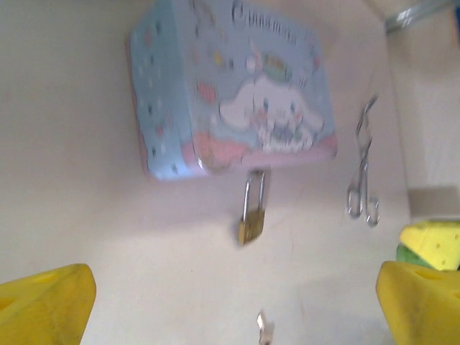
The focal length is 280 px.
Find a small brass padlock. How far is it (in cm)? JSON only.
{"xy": [251, 224], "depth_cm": 26.2}
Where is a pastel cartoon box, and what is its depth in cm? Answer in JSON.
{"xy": [231, 93], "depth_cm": 19.2}
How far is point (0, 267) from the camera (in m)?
0.15
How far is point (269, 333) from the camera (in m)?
0.28
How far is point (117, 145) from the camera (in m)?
0.21
